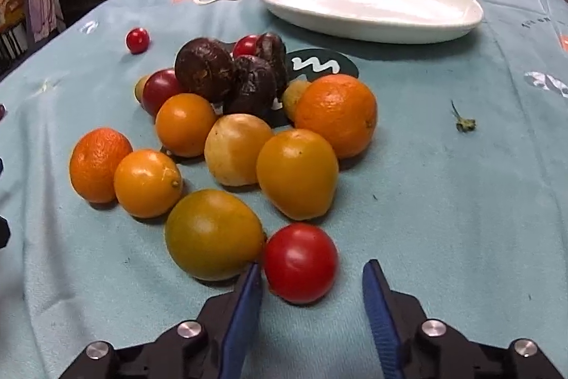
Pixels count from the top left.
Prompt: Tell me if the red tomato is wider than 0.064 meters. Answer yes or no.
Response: No

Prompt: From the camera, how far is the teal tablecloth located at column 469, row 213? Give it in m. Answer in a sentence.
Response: In camera coordinates, the teal tablecloth has a depth of 0.148 meters.

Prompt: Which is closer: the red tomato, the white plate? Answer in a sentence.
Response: Checking the red tomato against the white plate, the one with less depth is the red tomato.

